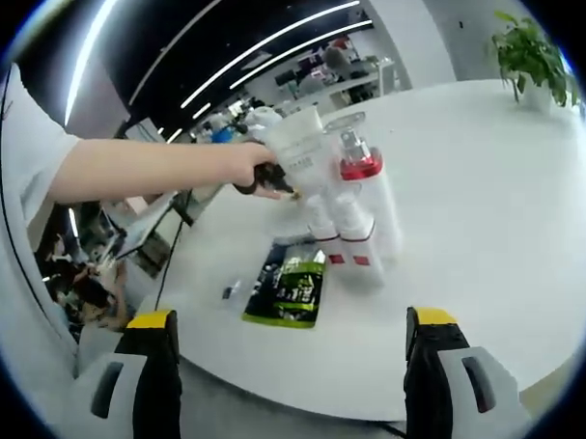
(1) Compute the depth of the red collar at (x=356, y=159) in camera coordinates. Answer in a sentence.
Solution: The red collar at (x=356, y=159) is at a depth of 16.3 centimeters.
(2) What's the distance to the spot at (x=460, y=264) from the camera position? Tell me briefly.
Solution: The spot at (x=460, y=264) sits 16.4 centimeters from the camera.
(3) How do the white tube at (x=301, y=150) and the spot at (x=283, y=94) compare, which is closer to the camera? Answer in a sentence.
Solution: In the depth comparison of the white tube at (x=301, y=150) and the spot at (x=283, y=94), the closer one is the white tube at (x=301, y=150).
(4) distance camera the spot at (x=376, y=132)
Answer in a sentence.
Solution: Measured from the camera, the spot at (x=376, y=132) is 52.2 centimeters away.
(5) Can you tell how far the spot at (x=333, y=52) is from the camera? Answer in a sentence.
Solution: The z-distance from the camera to the spot at (x=333, y=52) is 305.3 centimeters.
